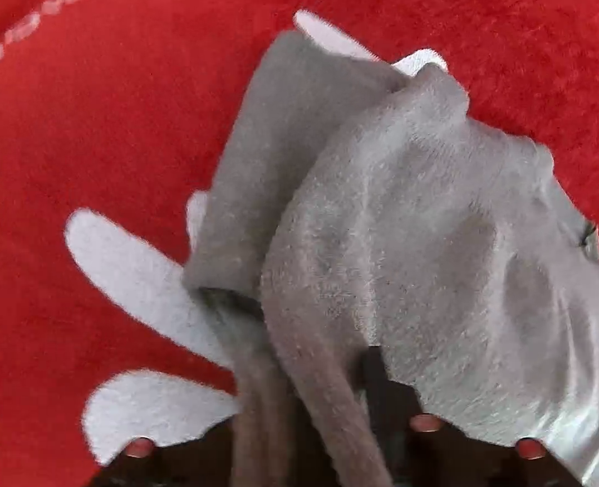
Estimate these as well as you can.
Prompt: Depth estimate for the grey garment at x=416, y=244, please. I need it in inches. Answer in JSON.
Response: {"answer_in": 5}

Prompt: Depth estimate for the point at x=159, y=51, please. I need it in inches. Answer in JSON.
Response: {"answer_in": 5}

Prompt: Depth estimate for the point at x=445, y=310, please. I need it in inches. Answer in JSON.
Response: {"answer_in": 5}

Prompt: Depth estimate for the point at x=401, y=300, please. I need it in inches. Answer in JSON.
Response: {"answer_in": 5}

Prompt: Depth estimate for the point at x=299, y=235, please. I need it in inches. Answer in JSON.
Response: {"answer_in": 4}

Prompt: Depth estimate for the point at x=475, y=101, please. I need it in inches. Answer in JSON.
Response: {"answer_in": 7}

